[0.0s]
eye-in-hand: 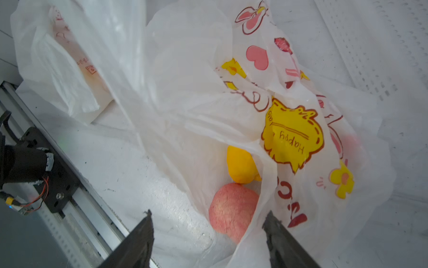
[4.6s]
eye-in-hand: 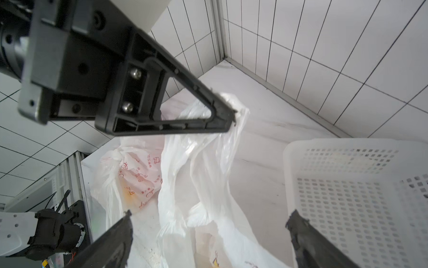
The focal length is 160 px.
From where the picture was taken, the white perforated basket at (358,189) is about 39 centimetres away.
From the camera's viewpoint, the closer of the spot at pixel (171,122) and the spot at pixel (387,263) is the spot at pixel (171,122).
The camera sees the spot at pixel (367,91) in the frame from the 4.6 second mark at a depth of 36 centimetres.
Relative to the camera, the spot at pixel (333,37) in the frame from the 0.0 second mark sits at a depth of 28 centimetres.
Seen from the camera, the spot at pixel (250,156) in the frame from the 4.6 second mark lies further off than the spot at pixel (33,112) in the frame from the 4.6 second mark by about 39 centimetres.
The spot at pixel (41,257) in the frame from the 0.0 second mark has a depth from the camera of 28 centimetres.
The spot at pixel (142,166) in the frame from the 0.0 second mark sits 29 centimetres from the camera.
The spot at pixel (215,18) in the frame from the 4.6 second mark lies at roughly 62 centimetres from the camera.
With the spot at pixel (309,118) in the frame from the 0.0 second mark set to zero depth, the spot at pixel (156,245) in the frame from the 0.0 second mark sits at 10 centimetres.
